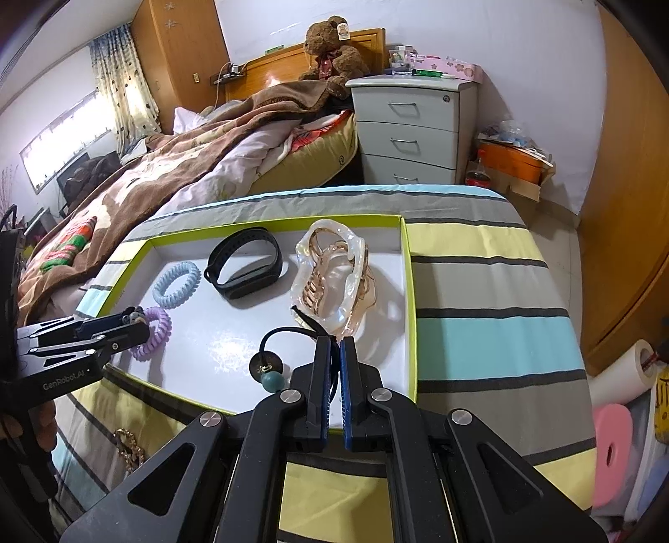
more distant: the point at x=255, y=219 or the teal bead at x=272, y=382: The point at x=255, y=219.
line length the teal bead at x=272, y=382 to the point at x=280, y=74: 181cm.
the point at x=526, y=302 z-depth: 15cm.
